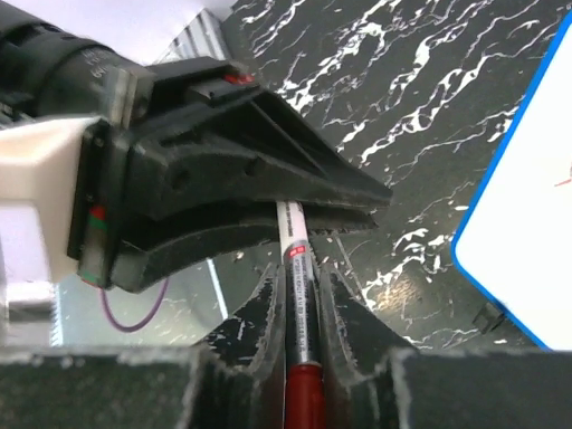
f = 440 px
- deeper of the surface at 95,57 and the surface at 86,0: The surface at 86,0.
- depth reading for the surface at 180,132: 13.6 centimeters.
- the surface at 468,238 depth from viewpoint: 33.2 centimeters.
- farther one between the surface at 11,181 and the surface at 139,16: The surface at 139,16.
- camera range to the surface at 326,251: 46.2 centimeters.
